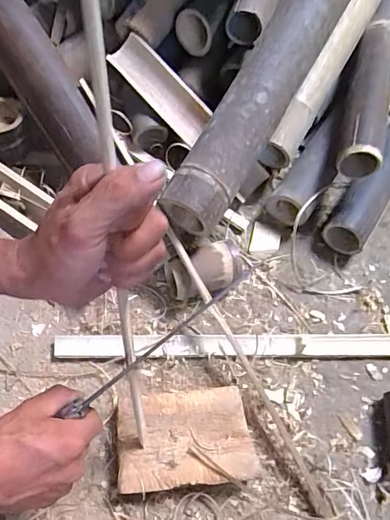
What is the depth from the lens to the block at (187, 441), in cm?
55.1
